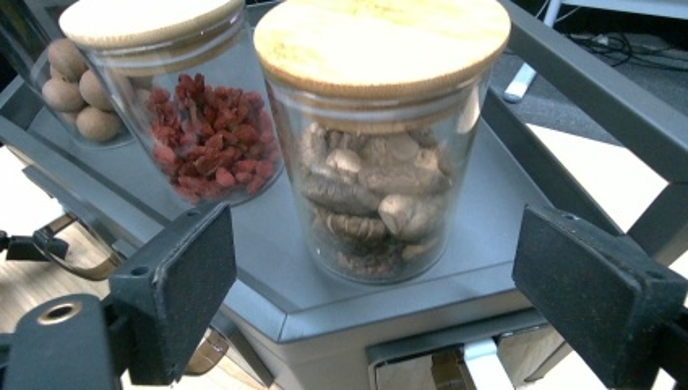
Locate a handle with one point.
[477, 361]

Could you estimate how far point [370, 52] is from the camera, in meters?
0.083

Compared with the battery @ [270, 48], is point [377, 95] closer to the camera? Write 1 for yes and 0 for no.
not visible

